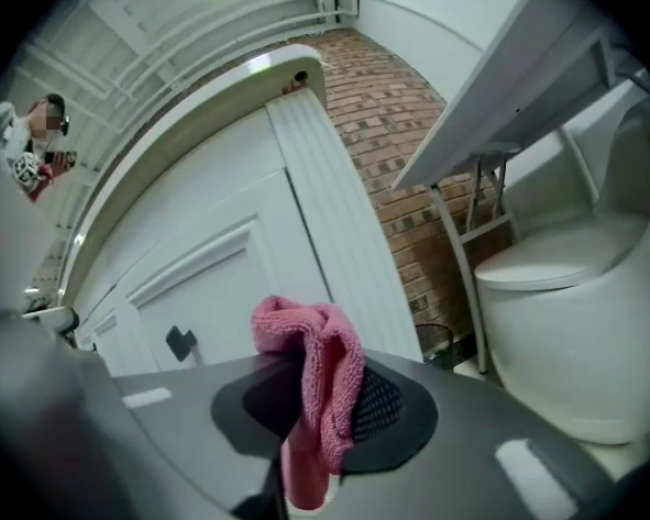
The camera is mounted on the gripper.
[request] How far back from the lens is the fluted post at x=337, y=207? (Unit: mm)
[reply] 117 millimeters
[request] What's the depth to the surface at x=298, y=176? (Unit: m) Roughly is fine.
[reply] 0.12 meters
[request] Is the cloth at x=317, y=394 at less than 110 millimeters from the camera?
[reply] yes
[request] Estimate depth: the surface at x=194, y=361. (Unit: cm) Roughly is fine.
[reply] 13 centimeters
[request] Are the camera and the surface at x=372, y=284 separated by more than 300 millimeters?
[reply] no
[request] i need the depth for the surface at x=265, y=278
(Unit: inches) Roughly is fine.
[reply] 5 inches
